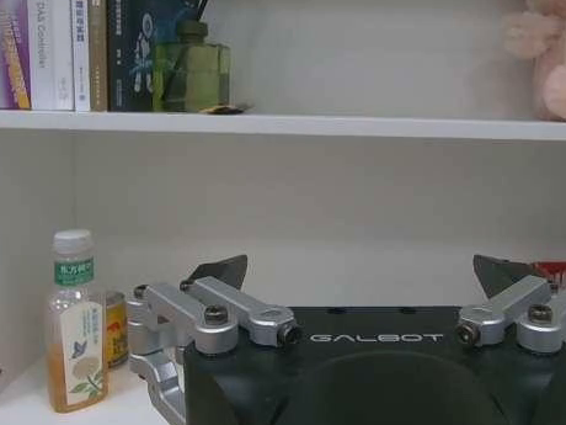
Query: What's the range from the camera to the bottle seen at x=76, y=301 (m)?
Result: 0.549
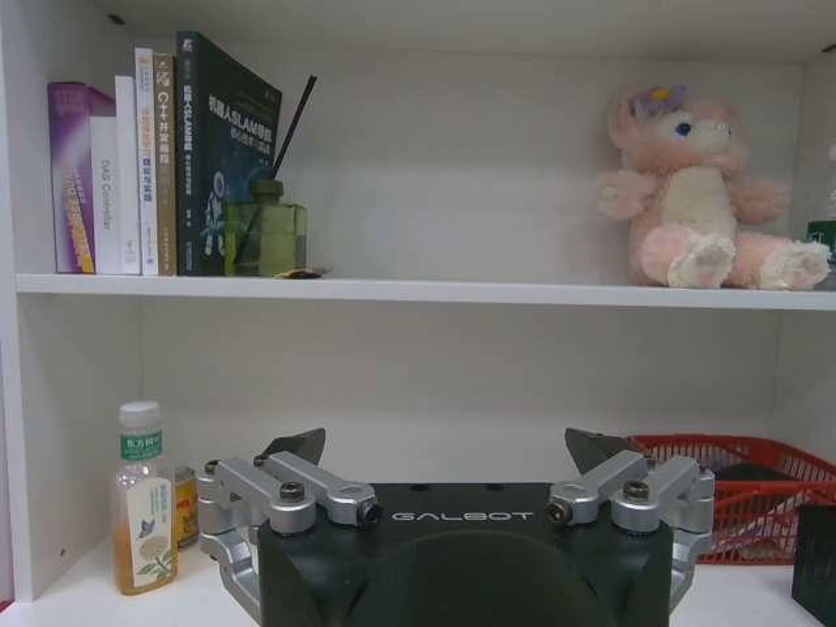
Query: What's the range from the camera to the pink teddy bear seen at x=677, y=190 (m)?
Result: 0.644
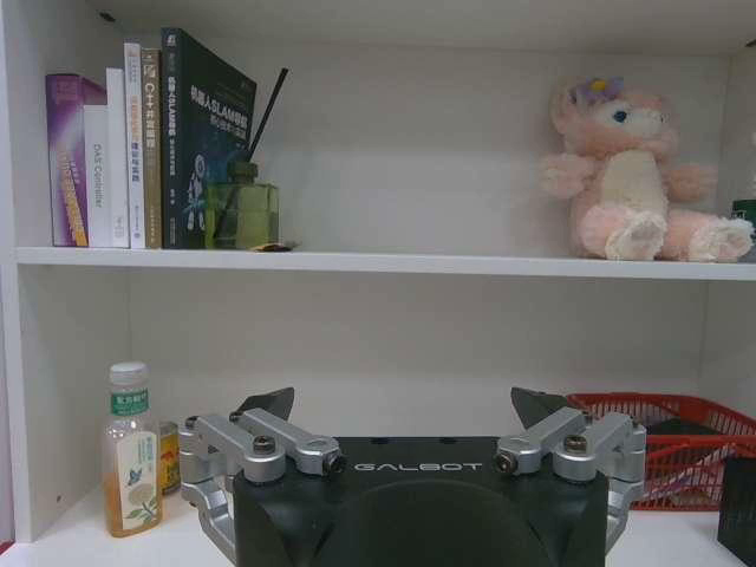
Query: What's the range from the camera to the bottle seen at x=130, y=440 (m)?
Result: 0.546
